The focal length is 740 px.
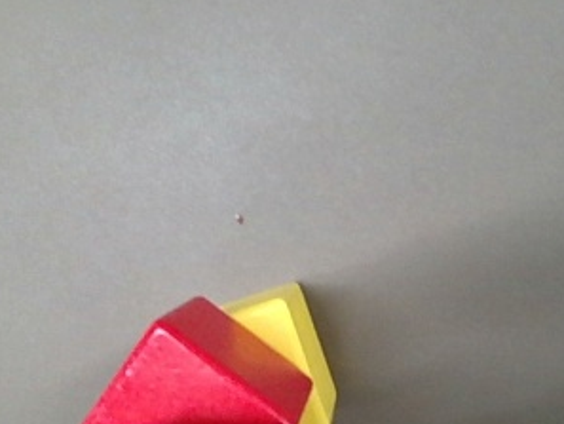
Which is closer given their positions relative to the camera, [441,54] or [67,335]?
[441,54]

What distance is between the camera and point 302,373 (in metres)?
0.24

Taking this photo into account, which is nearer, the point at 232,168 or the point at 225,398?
the point at 225,398

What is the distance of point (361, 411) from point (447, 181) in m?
0.10

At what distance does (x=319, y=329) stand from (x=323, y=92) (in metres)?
0.09

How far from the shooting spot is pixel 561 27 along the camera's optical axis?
0.28 m

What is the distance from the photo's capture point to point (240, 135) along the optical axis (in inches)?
11.57

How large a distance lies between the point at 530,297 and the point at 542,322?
1.0 cm

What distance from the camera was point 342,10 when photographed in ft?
0.94

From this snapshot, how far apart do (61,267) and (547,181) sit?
0.20 m

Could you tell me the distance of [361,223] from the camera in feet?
0.95

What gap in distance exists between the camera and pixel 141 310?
30.0 cm

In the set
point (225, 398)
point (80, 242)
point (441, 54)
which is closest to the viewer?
point (225, 398)

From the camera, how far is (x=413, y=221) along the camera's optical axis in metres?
0.29

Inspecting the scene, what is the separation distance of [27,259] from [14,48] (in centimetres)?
8.8

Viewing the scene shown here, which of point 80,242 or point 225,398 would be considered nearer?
point 225,398

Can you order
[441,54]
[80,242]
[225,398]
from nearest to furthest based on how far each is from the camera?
[225,398], [441,54], [80,242]

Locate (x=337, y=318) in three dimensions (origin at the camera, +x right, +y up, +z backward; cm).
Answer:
(2.1, -4.2, -29.0)

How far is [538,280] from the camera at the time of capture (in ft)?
0.92

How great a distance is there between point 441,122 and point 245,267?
92 millimetres

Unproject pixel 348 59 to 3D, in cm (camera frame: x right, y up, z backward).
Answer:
(2.5, 5.7, -28.8)

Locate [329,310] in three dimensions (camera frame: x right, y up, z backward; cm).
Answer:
(1.8, -3.9, -29.1)

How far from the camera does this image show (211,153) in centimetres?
29.5
